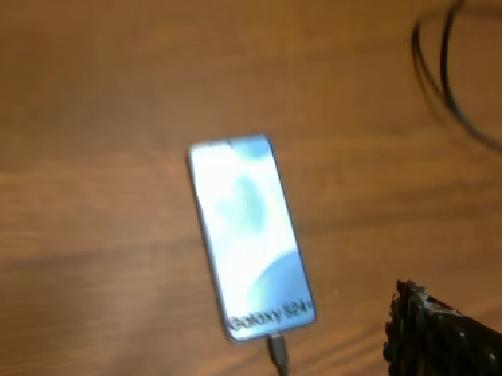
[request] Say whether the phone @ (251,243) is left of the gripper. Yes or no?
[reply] No
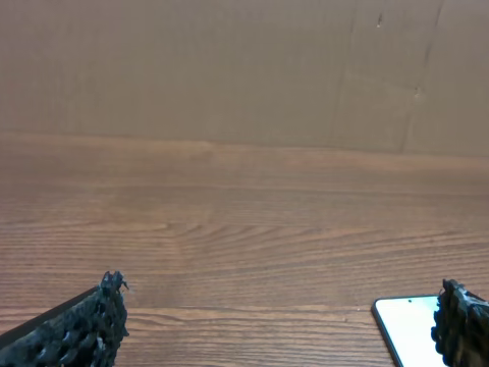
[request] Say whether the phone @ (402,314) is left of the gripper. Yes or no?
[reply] No
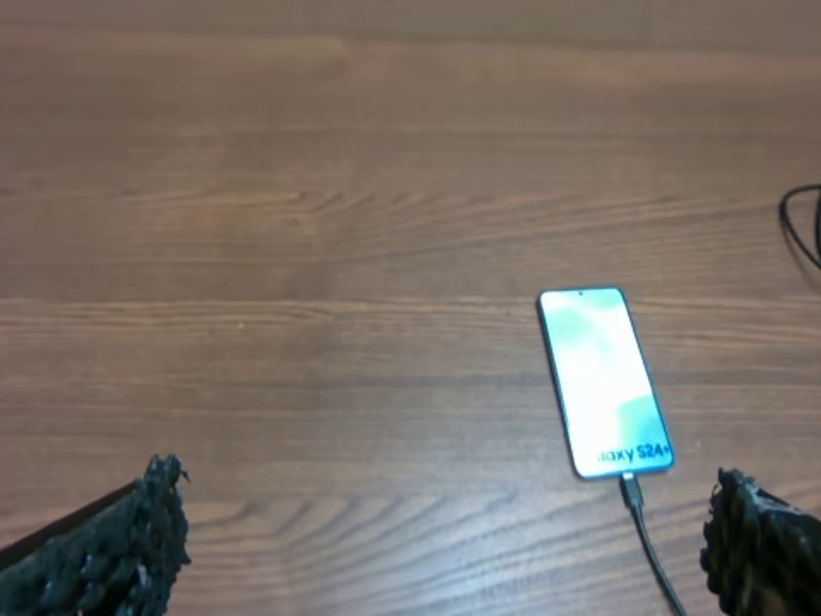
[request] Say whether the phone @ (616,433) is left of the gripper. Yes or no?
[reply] No
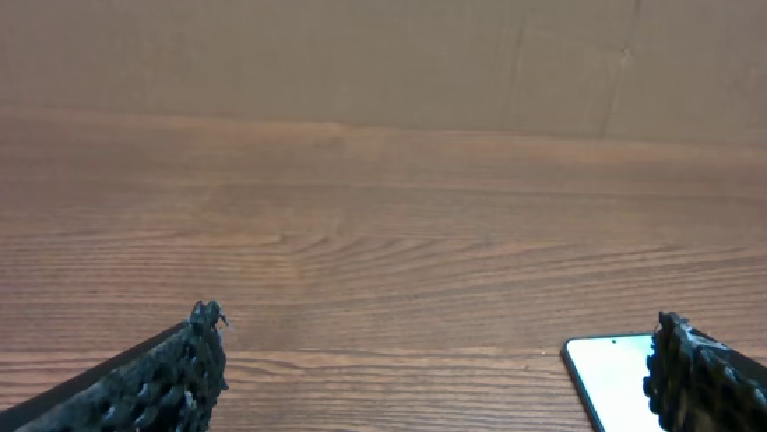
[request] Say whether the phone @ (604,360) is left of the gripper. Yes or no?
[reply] No
